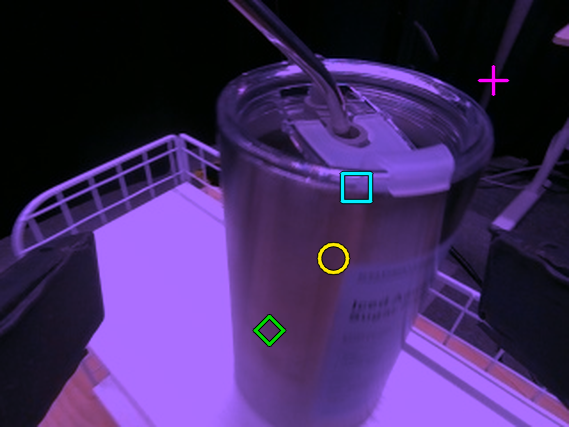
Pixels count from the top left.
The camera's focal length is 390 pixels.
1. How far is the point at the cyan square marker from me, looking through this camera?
3.9 inches
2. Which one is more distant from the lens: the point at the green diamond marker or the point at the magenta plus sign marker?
the point at the magenta plus sign marker
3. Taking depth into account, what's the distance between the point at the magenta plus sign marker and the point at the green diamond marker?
76.7 inches
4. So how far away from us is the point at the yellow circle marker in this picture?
4.5 inches
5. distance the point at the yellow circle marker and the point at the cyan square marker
1.0 inches
